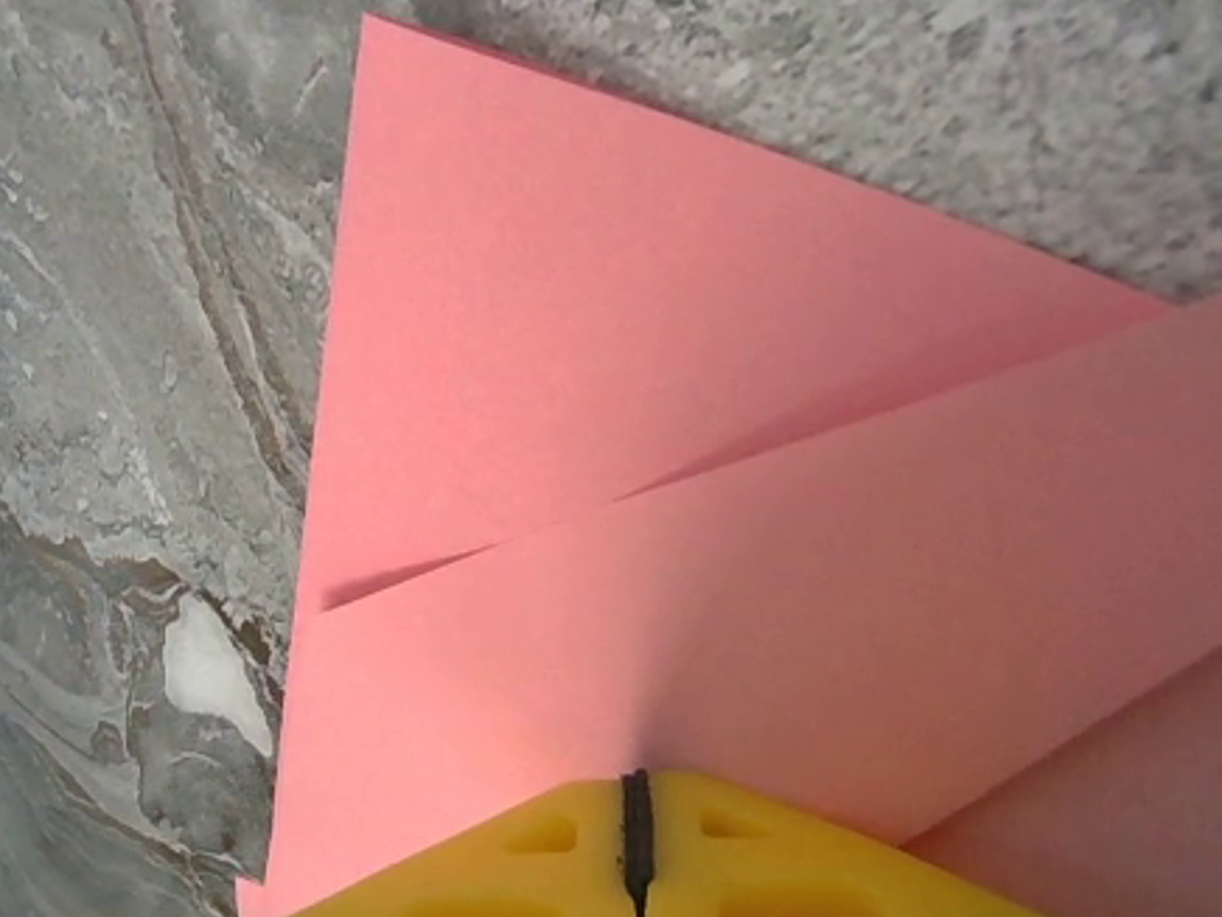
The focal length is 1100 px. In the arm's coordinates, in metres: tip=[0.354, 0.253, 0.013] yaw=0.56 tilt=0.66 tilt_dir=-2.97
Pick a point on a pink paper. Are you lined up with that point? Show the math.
Pink paper: pixel (859, 623)
Going straight down, the gripper lands at: (650, 823)
Offset right in the image ≈ 0.019 m
Offset up in the image ≈ 0.023 m
Image right, in the arm's axes = (cos(yaw), sin(yaw)) = (cos(0.56), sin(0.56)) = (0.847, 0.531)
Image up, in the arm's axes = (-sin(yaw), cos(yaw)) = (-0.531, 0.847)
Move = offset right × image right + offset up × image up = 0.019 × (0.847, 0.531) + 0.023 × (-0.531, 0.847) = (0.004, 0.030) m
Target = tip + move = (0.354, 0.253) + (0.004, 0.030) = (0.358, 0.283) m
Length of the move = √(0.004² + 0.030²) = 0.030 m
Lined up (within 0.02 m)? 0.030 ≥ 0.02, so no
